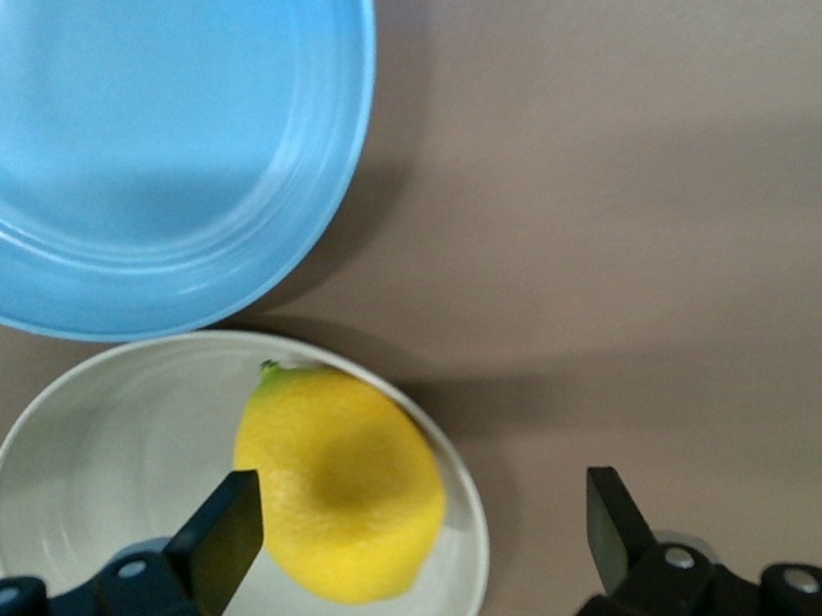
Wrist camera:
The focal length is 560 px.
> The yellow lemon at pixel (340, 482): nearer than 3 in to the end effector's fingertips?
Yes
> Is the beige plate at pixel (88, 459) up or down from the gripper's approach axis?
Down
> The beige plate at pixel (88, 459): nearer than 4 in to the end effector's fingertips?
No
